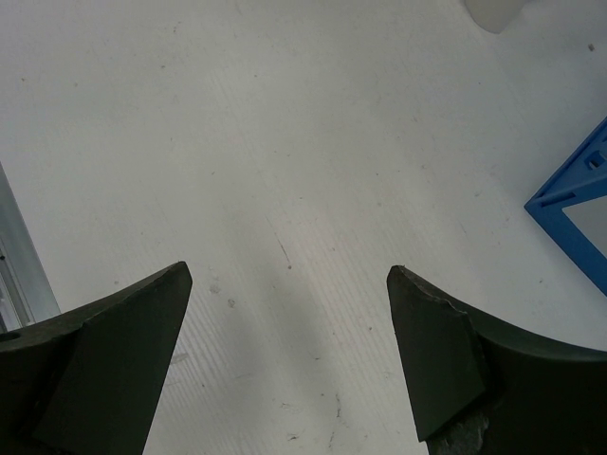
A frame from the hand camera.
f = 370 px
the blue rack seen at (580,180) horizontal offset from tool tip: 19.9 cm to the right
the blue rack approach depth from fingertips: 11.0 cm
